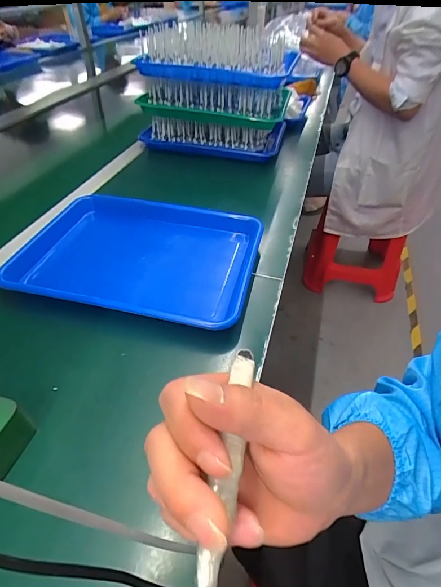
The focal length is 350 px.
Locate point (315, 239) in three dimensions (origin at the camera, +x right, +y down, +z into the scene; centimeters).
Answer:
(43.2, -24.4, 158.7)

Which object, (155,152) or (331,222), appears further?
(331,222)

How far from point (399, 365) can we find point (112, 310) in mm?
1214

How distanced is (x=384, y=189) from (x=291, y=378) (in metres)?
0.716

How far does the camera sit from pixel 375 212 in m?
1.266

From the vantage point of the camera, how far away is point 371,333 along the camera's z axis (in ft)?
4.741

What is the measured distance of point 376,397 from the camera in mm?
316

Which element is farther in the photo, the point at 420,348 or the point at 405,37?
the point at 420,348

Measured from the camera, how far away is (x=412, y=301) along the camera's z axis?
1530mm

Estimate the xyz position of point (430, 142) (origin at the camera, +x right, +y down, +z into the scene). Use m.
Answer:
(0.666, -0.479, 1.108)

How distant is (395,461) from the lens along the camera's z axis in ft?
0.913

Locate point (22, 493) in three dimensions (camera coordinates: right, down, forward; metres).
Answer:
(-0.088, 0.089, 0.153)

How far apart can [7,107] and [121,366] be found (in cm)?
228.2

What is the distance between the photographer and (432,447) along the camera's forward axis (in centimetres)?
30.4

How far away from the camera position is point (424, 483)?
0.288 metres

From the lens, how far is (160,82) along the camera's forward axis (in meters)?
0.800

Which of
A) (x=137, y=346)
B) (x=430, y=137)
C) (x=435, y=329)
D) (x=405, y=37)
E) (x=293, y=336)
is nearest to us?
(x=137, y=346)

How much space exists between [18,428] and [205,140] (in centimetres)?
75.1

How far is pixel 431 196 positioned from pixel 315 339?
69.6 cm

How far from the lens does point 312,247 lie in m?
1.637

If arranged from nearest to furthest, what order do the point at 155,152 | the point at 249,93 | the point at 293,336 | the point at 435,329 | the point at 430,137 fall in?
the point at 249,93 → the point at 155,152 → the point at 430,137 → the point at 293,336 → the point at 435,329

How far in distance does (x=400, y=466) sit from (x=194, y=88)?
2.642 ft

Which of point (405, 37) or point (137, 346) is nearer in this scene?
point (137, 346)
